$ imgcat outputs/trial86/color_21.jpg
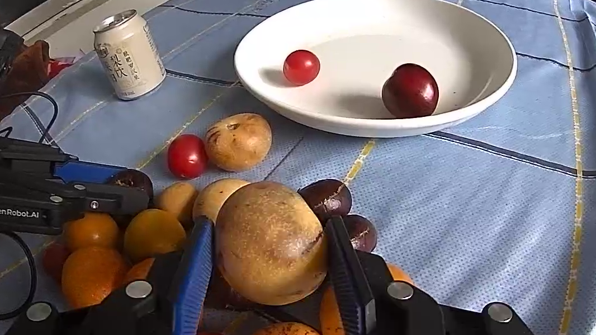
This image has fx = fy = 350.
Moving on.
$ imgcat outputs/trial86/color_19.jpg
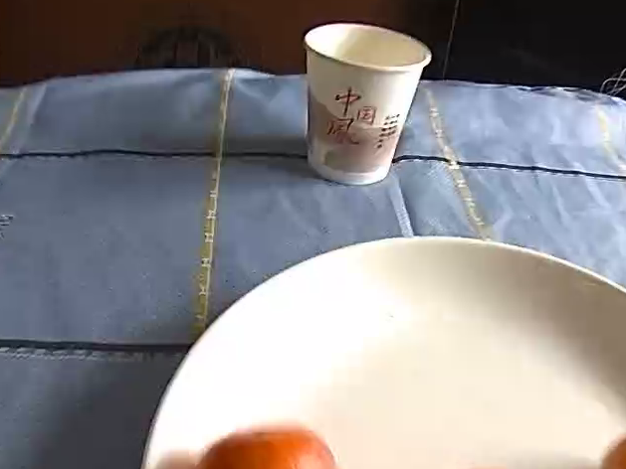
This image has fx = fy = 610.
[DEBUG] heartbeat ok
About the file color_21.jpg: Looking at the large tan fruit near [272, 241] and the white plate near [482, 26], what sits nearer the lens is the large tan fruit.
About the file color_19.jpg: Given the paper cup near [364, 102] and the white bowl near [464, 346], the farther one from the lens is the paper cup.
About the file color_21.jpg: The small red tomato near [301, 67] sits 0.286 m from the camera.
